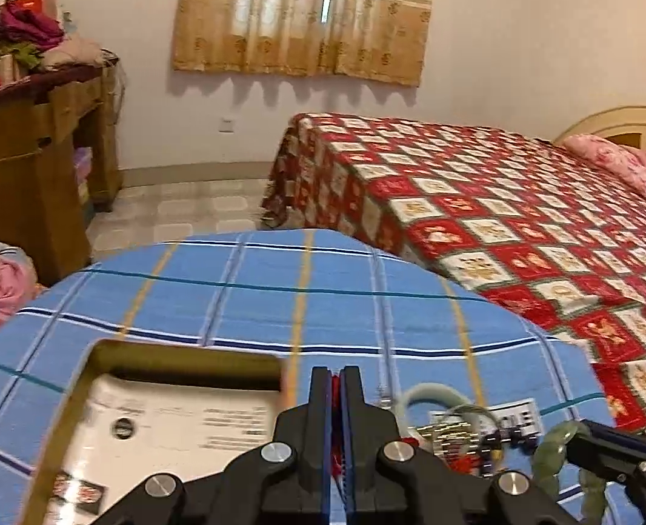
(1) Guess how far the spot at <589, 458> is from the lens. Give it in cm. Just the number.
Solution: 13.1
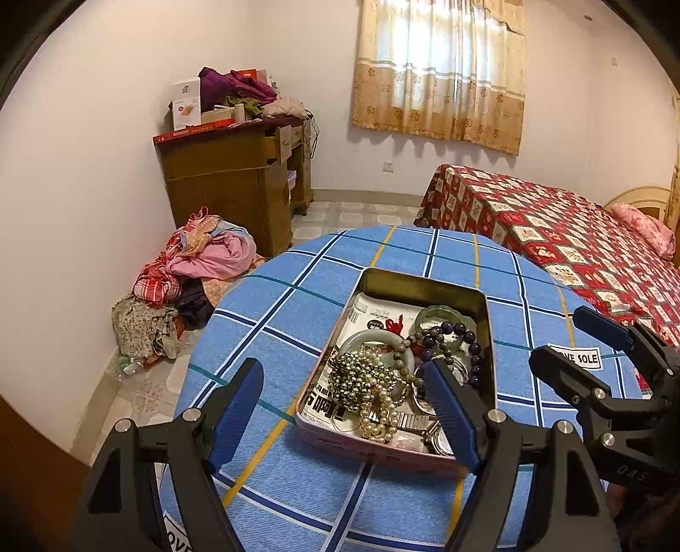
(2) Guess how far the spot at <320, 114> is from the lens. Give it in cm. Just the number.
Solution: 175.3
